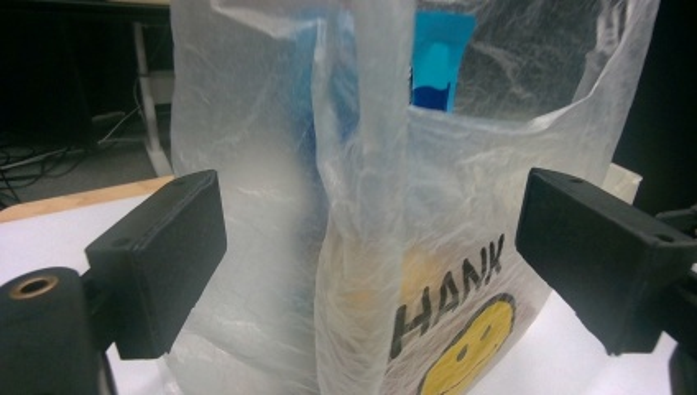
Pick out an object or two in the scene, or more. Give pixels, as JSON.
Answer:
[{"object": "bag", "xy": [395, 204]}]

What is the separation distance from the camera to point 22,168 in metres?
1.480

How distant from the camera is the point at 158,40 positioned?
4.821 ft

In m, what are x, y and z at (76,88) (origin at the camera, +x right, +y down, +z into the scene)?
(-1.140, -0.459, 1.488)

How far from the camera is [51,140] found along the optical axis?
1579mm

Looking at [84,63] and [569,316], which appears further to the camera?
[84,63]

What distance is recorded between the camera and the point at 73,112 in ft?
5.060

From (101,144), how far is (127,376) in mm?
1806

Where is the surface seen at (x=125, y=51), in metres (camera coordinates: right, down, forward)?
(-0.956, -0.627, 1.526)

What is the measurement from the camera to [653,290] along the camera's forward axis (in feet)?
0.214

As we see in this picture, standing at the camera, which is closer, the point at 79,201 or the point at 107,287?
the point at 107,287

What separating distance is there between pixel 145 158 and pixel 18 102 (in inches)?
19.77

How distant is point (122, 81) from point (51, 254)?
61.61 inches

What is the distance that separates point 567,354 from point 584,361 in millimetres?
15

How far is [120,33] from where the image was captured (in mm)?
1486

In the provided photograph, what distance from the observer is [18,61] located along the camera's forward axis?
1.380 m

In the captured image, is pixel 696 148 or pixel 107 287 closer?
pixel 107 287

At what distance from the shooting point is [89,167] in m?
1.568
